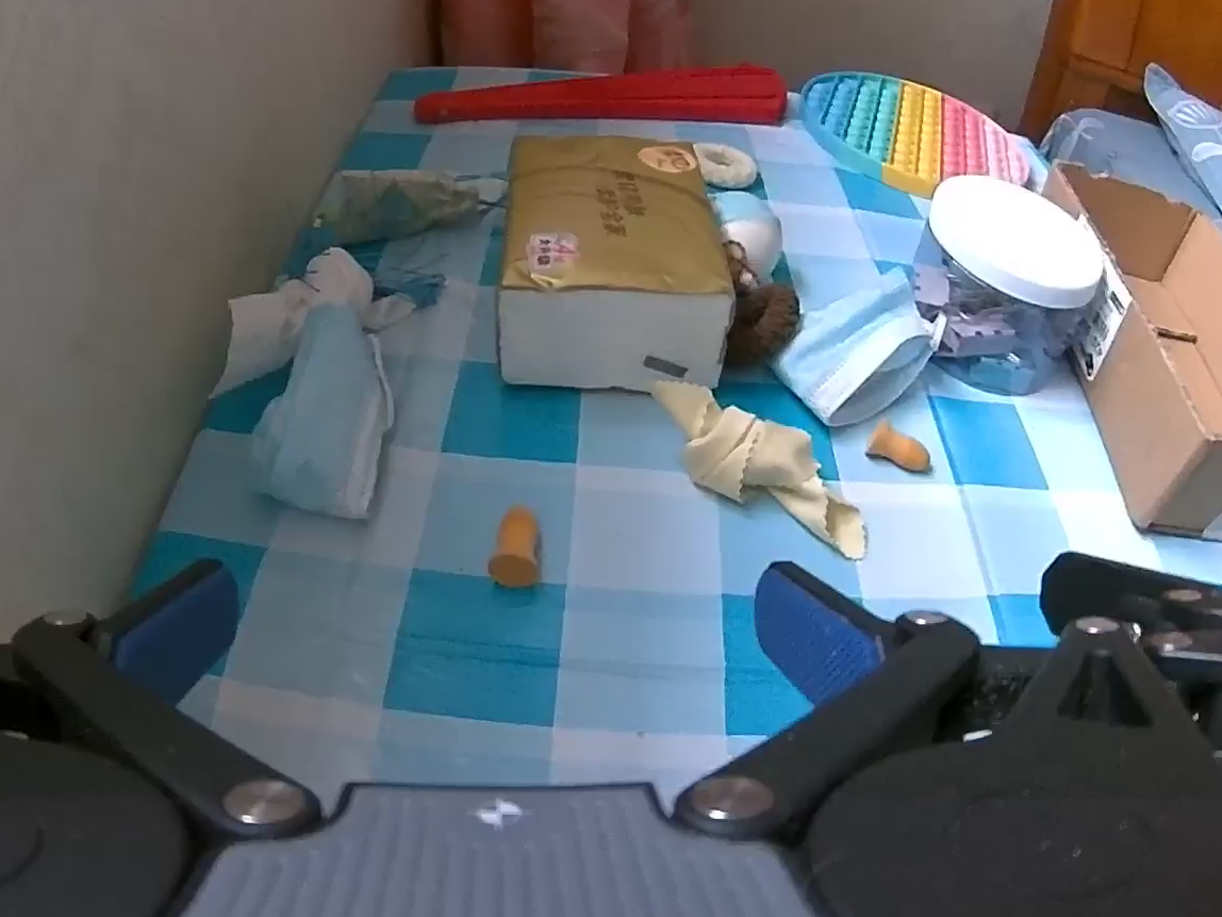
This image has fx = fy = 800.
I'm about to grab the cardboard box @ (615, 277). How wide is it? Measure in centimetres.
~9.3 cm
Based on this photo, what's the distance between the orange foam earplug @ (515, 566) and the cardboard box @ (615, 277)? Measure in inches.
~4.7 in
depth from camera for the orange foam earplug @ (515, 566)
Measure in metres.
~0.273 m
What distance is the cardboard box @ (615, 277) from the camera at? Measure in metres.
~0.311 m
